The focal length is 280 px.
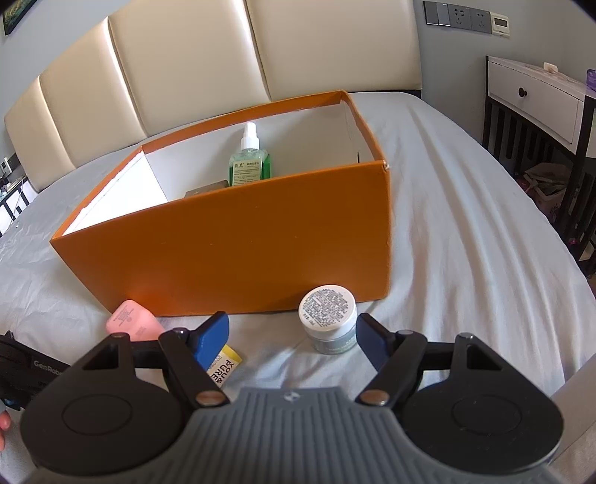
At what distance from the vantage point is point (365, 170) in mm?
134

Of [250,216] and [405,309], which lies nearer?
[250,216]

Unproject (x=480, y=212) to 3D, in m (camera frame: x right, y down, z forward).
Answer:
(0.201, -0.043, 0.251)

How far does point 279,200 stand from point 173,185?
0.971 ft

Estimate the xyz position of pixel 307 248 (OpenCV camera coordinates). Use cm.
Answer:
(0.8, -0.2, 17.3)

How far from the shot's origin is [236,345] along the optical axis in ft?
0.685

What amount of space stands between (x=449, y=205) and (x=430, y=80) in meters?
0.695

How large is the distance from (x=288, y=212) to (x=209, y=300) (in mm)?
110

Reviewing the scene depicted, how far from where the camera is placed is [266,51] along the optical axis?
627 mm

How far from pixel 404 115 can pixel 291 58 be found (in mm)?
375

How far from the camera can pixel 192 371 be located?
0.067 m

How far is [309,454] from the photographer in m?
0.039

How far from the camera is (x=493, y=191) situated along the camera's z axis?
0.273 metres

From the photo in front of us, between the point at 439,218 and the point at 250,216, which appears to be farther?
the point at 439,218

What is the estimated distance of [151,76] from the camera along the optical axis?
670 millimetres

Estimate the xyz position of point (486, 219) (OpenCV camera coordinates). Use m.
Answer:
(0.201, -0.033, 0.242)

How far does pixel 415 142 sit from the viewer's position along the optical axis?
390 mm

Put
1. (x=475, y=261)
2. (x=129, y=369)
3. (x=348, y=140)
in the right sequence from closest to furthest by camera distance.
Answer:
(x=129, y=369)
(x=475, y=261)
(x=348, y=140)

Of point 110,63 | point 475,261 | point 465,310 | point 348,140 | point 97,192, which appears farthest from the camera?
point 110,63

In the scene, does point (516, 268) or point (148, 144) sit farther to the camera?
point (148, 144)

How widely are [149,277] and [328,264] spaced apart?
0.142 m

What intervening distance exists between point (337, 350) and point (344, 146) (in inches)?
9.90

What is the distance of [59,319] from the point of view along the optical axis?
0.273m
